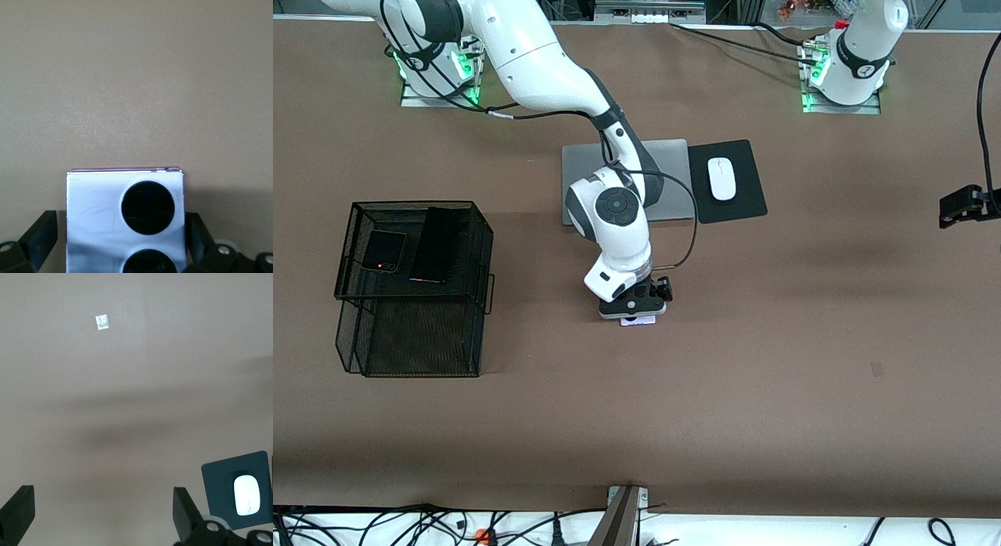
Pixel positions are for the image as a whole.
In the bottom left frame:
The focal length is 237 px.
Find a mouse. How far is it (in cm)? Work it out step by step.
Pixel: (247, 495)
Edges: (235, 496), (259, 493)
Span in the image = √((259 - 235)² + (496 - 493)²) = 24 px
Real span ≈ 6.0 cm
Distance from the camera = focal length · real span / span in the image = 237 · 6.0 / 24 = 59.2 cm
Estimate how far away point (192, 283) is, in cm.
48.9
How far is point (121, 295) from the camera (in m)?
0.50
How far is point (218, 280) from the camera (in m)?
0.49
